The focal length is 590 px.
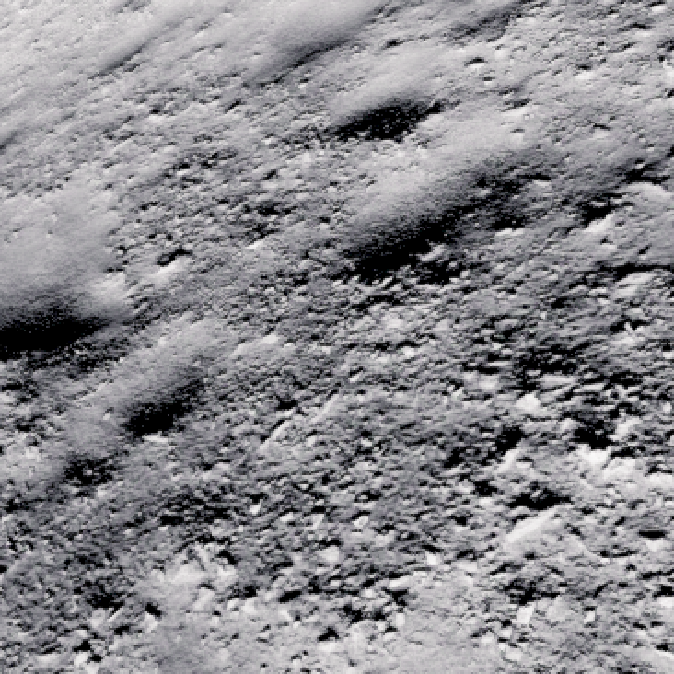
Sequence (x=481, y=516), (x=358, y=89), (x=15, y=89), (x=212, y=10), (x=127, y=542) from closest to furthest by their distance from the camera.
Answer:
(x=481, y=516) → (x=127, y=542) → (x=358, y=89) → (x=212, y=10) → (x=15, y=89)

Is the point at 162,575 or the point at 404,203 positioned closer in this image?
the point at 162,575

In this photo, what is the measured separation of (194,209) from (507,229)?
2.01m

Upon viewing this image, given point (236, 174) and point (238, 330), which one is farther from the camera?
point (236, 174)

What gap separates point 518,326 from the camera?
7.31 ft

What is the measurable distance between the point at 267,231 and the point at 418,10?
190 cm

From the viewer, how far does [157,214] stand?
392 centimetres

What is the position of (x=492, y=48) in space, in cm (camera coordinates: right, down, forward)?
(90, -161, 343)

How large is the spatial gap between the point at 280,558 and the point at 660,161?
223cm

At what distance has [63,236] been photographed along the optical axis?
4247 mm

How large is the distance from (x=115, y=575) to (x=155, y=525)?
23 centimetres

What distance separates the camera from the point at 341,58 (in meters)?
4.07

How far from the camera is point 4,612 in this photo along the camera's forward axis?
2454mm

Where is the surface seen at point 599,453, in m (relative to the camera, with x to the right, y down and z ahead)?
(0.85, 0.38, 1.79)

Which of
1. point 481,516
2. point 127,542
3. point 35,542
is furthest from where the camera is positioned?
point 35,542

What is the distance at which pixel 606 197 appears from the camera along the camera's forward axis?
2.45m

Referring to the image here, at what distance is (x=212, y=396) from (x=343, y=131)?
1.79m

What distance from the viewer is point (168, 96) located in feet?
15.7

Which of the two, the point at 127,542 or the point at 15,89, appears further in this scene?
the point at 15,89

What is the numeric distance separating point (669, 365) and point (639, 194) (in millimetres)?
863

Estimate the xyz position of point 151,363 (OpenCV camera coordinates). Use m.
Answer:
(-0.91, 0.15, 3.07)

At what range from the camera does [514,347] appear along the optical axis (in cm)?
218

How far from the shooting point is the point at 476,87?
10.8 feet
